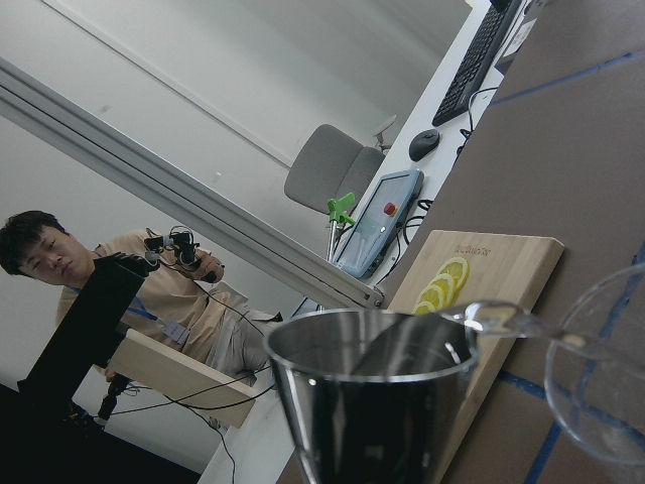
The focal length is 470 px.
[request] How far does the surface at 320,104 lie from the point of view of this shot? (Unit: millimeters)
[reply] Around 2734 millimeters.
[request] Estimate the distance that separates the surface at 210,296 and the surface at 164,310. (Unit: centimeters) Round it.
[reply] It comes to 17 centimeters.
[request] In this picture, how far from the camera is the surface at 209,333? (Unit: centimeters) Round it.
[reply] Approximately 165 centimeters.
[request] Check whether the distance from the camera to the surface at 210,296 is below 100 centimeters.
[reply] Nope
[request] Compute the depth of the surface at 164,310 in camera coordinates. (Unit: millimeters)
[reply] Estimated at 1651 millimeters.
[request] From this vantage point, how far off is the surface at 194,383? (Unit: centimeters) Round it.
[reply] About 127 centimeters.
